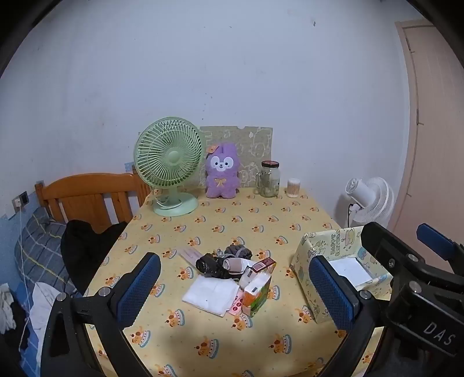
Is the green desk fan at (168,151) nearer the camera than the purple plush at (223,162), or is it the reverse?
green desk fan
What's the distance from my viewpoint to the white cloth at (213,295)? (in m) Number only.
0.283
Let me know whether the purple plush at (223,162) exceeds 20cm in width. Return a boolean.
False
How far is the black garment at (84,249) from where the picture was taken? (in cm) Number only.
59.8
